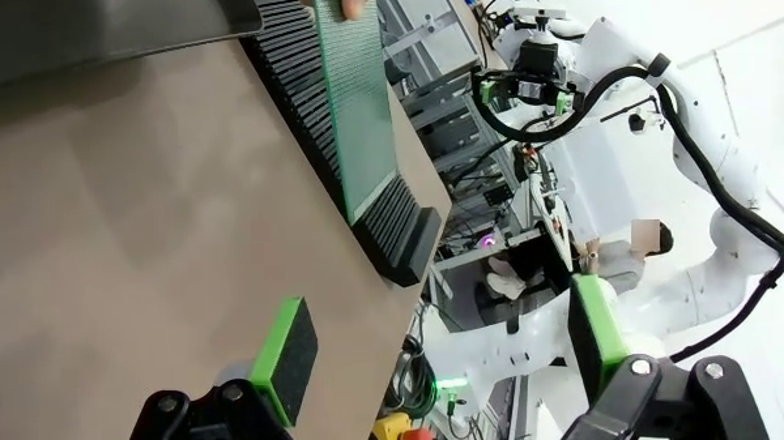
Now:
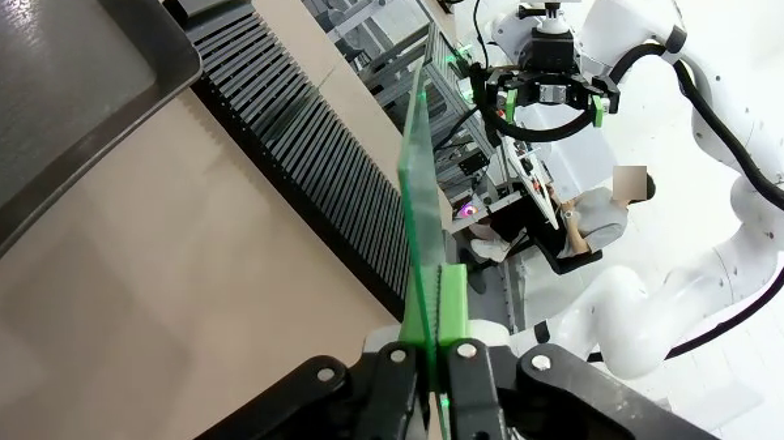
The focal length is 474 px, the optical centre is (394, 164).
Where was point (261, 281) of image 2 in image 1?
[261, 185]
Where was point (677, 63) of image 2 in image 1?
[659, 87]
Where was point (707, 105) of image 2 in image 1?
[683, 126]
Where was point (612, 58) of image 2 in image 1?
[598, 75]
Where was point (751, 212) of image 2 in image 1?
[724, 236]
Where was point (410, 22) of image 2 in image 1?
[461, 58]
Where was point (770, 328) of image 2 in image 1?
[767, 399]
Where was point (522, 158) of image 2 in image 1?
[545, 196]
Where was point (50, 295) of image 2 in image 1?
[105, 132]
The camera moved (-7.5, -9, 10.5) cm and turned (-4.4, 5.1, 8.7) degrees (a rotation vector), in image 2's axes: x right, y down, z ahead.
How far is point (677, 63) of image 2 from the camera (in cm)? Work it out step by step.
Same point in image 1: (659, 87)
Lens distortion: too large to triangulate
Depth by eye: about 60.9 cm
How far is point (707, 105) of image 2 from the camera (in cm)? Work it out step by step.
Same point in image 1: (683, 126)
Lens distortion: too large to triangulate
Depth by eye: about 59.4 cm
